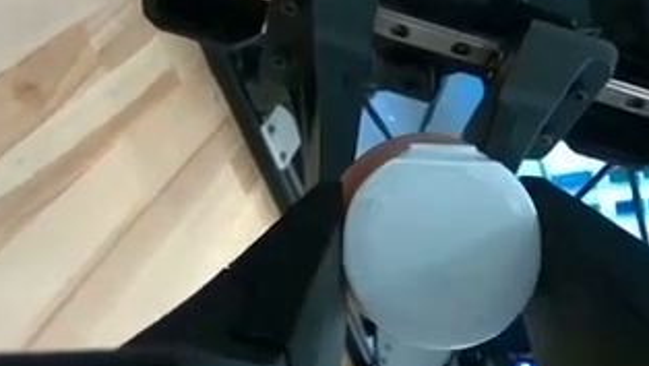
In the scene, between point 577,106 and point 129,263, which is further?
point 129,263

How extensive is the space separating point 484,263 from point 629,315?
0.027 metres

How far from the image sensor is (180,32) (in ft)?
0.744

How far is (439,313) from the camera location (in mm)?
91

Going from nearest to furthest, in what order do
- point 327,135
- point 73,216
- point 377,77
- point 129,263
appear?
point 327,135 → point 377,77 → point 73,216 → point 129,263

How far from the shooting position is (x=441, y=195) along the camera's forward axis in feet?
0.297

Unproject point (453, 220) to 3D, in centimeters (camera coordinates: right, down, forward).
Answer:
(1.7, 0.5, 9.1)

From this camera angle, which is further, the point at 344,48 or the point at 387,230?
the point at 344,48

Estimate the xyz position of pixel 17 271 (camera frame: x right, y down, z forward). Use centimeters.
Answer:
(-18.0, 5.1, 42.1)

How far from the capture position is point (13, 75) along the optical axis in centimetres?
42.5

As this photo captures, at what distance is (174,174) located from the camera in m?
0.548

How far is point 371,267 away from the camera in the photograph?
3.59 inches

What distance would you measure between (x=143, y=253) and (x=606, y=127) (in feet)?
1.216

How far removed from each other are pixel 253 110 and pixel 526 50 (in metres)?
0.457

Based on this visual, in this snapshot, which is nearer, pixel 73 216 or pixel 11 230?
pixel 11 230

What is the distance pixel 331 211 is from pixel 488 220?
21 mm

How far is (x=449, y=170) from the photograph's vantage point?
3.57 inches

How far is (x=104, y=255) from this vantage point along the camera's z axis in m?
0.480

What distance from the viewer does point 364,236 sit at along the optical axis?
9.1cm

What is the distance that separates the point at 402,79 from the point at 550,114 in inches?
2.22

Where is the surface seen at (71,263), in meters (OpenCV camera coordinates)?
(-0.161, 0.050, 0.456)

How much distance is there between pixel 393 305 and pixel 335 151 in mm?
83

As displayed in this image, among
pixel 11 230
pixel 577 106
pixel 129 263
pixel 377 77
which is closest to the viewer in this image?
pixel 577 106
